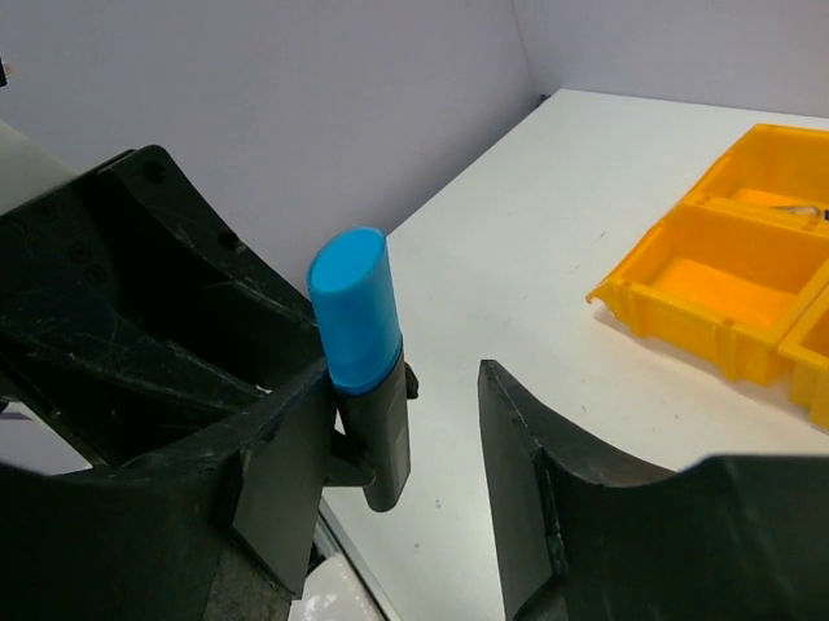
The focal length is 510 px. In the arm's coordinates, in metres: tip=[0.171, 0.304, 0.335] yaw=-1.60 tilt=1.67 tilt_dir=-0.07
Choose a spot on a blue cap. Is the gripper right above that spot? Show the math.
Blue cap: pixel (350, 272)
Where the gripper would land: (405, 372)
Offset right in the picture ≈ 0.010 m, after correcting for the viewing angle (in raw pixels, the point is left of the landing spot)
Offset up in the picture ≈ -0.010 m, after correcting for the viewing angle (in raw pixels, the point is above the landing spot)
Picture right, in the arm's axes = (cos(yaw), sin(yaw)) = (cos(-1.60), sin(-1.60)) = (-0.029, -1.000)
Picture up, in the arm's axes = (-sin(yaw), cos(yaw)) = (1.000, -0.029)
Move = offset right × picture right + offset up × picture up = 0.010 × (-0.029, -1.000) + (-0.010) × (1.000, -0.029) = (-0.010, -0.010) m
Target = tip + move = (0.171, 0.304) + (-0.010, -0.010) = (0.161, 0.294) m
Distance to move = √((-0.010)² + (-0.010)²) = 0.014 m
Lined up (within 0.02 m)? 0.014 < 0.02, so yes
